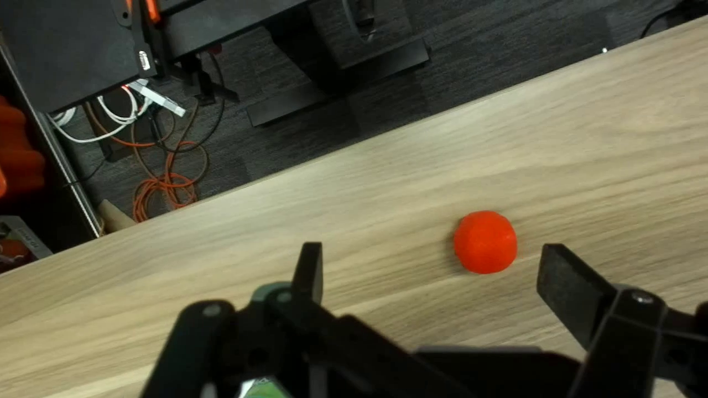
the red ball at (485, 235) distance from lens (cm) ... 27.9
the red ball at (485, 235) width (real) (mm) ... 42
